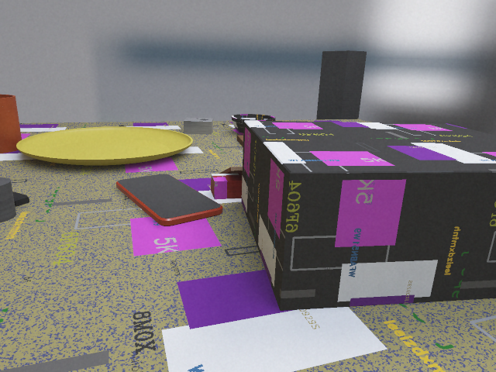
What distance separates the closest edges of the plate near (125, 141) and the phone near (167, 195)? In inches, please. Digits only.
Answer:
2
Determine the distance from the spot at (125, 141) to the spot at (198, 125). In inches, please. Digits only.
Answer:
7
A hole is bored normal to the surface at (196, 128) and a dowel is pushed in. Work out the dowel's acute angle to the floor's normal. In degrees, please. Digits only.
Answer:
90
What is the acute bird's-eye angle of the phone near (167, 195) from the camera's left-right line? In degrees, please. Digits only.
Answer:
54
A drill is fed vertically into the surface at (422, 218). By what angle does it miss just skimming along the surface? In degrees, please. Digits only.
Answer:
0
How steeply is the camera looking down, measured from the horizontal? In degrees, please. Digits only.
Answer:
18
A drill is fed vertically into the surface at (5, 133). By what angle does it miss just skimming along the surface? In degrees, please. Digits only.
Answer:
0
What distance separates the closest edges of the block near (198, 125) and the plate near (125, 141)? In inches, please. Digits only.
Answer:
3
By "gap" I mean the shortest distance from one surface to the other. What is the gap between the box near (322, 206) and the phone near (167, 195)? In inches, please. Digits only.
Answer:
1
